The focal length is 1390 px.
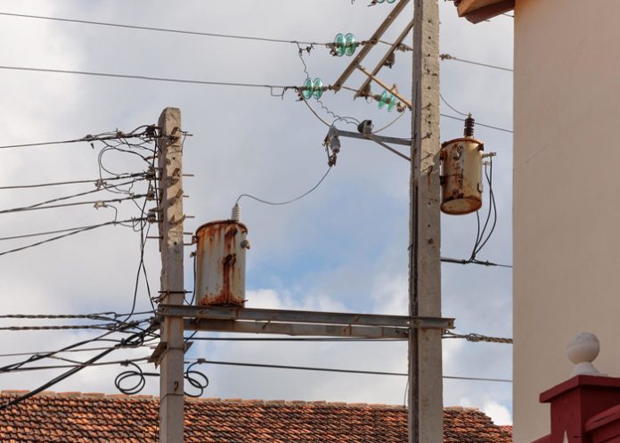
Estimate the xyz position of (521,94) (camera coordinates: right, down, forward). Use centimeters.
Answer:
(188, -113, 1230)

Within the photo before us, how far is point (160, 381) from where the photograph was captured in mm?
13703

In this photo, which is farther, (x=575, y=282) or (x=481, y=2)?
(x=481, y=2)

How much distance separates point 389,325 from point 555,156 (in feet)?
9.51

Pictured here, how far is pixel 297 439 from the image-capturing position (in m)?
20.9

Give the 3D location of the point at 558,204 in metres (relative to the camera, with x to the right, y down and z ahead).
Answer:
(2.04, -0.14, 11.37)

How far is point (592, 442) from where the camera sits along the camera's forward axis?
8648 mm

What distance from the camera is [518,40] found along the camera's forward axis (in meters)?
12.6

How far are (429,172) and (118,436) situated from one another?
25.9 feet

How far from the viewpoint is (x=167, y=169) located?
14320 millimetres

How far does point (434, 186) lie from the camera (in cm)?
1395

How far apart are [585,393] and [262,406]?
44.7 feet

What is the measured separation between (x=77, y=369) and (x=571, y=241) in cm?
577

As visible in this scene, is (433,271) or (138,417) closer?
(433,271)

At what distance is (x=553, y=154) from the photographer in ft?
38.0

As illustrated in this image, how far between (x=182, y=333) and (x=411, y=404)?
2.33m

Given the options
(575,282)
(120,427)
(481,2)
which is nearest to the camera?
(575,282)

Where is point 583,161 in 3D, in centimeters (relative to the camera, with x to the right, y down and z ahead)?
(219, -48, 1109)

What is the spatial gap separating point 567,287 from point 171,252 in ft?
14.6

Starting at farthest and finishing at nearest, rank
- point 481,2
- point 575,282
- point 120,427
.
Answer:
point 120,427 → point 481,2 → point 575,282

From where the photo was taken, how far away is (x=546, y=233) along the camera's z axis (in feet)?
37.6

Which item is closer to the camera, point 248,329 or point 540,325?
point 540,325

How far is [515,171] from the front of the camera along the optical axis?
12.2 m
